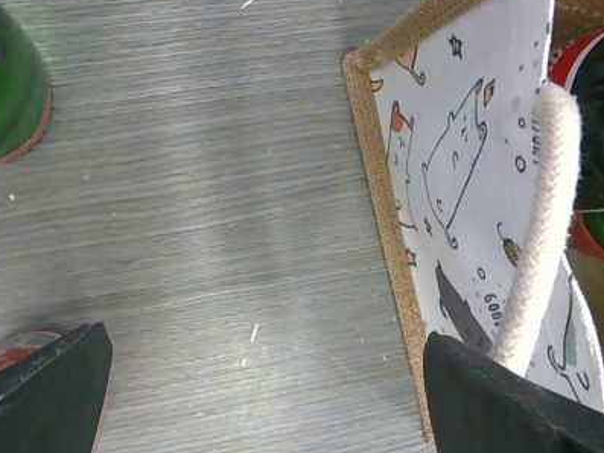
Comparing how far point (540, 174) and point (391, 32) are from the camera, the nearer is point (540, 174).
Comparing how far point (190, 34) and the bag at (458, 180) are from the camera, the nearer is the bag at (458, 180).
Comparing how far point (408, 452) and point (31, 81) are from the camera, the nearer is point (31, 81).
Comparing how far point (35, 335) and point (256, 306) are from the camera, the nearer is point (35, 335).
The segment joining point (391, 32) and the bag at (458, 180) has a length of 8 cm.
Taking depth into account, point (540, 174) and point (190, 34) are 20 cm apart.
Point (408, 452) and point (256, 306) are 12 cm apart.
